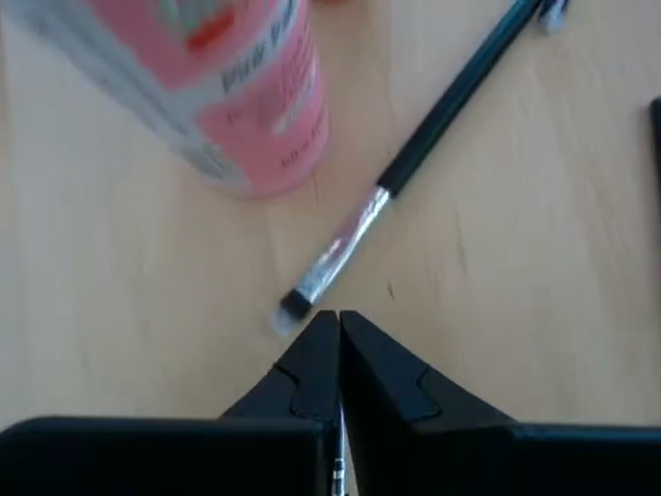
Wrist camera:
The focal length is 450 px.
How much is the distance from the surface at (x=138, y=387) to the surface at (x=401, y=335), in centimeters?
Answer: Roughly 8.8cm in a straight line.
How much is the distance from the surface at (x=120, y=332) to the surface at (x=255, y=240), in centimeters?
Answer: Roughly 5.6cm in a straight line.
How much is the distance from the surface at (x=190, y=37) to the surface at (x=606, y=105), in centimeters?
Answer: Roughly 13.4cm in a straight line.
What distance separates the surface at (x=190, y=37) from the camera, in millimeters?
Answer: It's roughly 64mm from the lens.
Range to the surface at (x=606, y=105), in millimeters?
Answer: The depth is 145mm.
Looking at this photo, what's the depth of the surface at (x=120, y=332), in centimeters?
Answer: It's about 14.7cm away.
